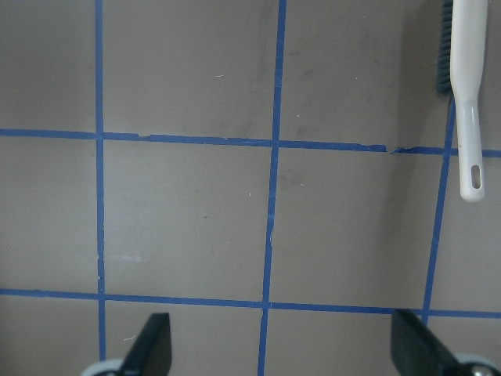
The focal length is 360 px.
Q: The gripper tips — how far from the white brush handle seen at (468, 12)? Answer in a sentence.
A: From the end effector fingertips to the white brush handle seen at (468, 12) it is 44 cm.
